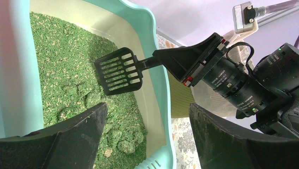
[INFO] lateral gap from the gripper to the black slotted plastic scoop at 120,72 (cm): 6.9 to the left
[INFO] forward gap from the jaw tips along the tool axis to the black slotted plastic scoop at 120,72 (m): 0.173
